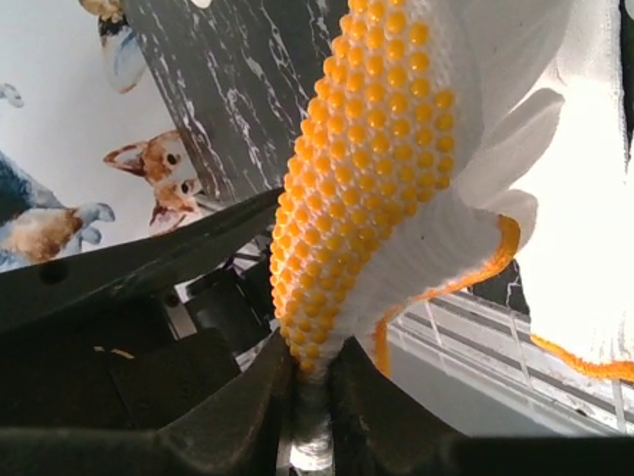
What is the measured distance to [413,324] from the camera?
48.6 cm

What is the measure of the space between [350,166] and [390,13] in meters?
0.03

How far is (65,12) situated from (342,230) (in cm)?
78.6

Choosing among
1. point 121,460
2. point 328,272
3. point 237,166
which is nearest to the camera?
point 121,460

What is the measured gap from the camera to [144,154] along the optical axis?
0.84 meters

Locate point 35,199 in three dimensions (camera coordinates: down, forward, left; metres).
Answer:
(-0.053, 0.772, 0.384)

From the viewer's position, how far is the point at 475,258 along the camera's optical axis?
126mm

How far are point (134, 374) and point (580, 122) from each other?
8.32 inches

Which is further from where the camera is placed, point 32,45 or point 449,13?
point 32,45

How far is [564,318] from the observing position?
1.007 ft

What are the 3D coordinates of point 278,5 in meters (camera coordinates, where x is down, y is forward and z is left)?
(-0.169, 0.416, 0.028)

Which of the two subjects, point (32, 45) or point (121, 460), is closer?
point (121, 460)

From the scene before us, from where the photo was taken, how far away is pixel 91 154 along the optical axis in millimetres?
800

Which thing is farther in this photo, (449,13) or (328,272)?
(328,272)

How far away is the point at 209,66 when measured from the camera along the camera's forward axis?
585 millimetres

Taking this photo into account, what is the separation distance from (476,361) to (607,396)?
0.376 feet

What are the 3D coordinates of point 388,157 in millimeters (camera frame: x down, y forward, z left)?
(-14, 97, -12)

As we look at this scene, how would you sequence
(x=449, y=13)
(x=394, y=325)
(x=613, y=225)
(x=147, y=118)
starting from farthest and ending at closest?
(x=147, y=118) > (x=394, y=325) > (x=613, y=225) > (x=449, y=13)

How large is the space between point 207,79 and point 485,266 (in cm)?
53.1

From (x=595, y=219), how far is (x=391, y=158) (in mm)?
205

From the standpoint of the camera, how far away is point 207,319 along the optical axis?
1.805 feet

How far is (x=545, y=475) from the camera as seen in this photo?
30 millimetres

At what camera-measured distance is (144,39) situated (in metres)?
0.71
